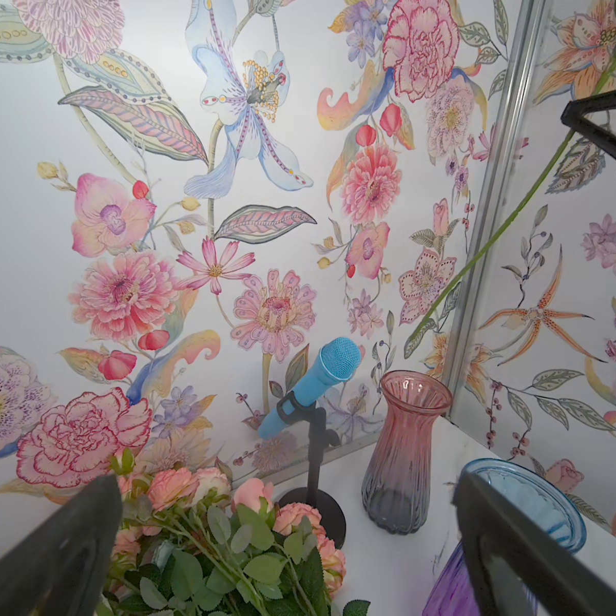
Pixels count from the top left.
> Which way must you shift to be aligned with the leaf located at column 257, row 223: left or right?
Left.
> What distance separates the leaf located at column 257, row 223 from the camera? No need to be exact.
Approx. 49 centimeters.
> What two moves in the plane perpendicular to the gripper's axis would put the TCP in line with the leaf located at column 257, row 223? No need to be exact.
Left: 4 centimeters, then down: 4 centimeters.
